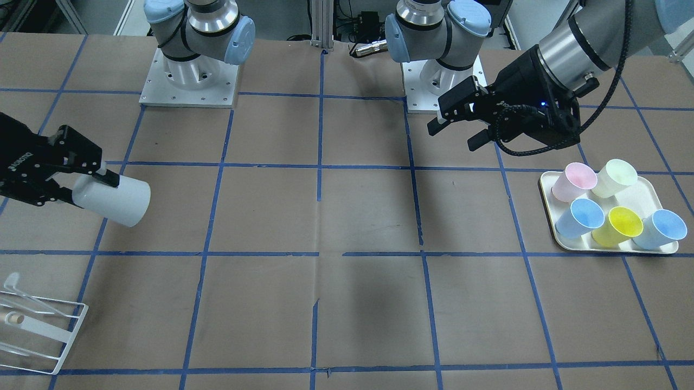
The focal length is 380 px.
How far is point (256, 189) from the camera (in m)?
0.931
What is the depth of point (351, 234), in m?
0.879
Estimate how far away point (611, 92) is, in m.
1.153
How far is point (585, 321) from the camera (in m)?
0.803
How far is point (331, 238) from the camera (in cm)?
86.9
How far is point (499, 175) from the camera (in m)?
0.982
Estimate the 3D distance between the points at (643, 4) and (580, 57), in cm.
6.8
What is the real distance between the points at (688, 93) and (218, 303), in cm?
147.1
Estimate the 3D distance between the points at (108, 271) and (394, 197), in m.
0.659
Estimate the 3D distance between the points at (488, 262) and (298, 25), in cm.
195.3
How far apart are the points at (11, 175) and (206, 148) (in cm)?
50.8
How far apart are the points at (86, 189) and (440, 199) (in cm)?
72.4
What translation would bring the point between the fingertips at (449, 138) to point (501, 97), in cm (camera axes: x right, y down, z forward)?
4.2, -3.8, -9.7
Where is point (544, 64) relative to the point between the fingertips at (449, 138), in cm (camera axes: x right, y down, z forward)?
7.4, -6.5, -14.3
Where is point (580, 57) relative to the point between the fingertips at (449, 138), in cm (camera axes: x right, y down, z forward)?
10.0, -6.3, -17.2
